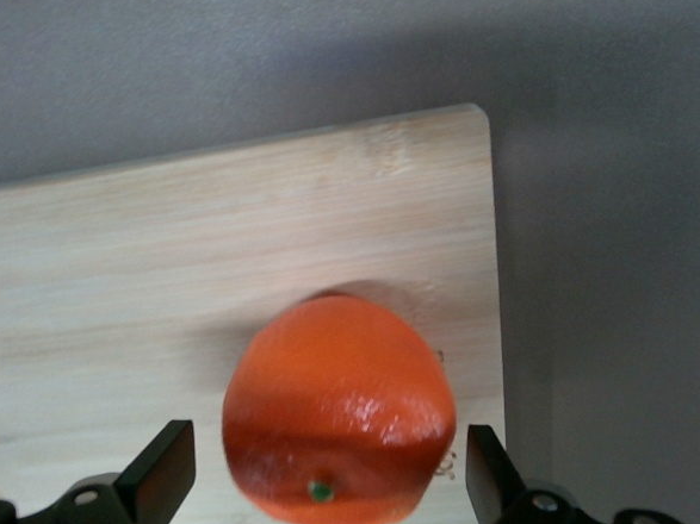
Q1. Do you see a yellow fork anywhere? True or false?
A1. False

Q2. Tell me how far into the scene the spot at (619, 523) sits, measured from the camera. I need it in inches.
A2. 3.7 inches

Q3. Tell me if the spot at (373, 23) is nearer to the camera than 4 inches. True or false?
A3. False

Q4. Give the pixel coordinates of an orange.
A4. (339, 413)

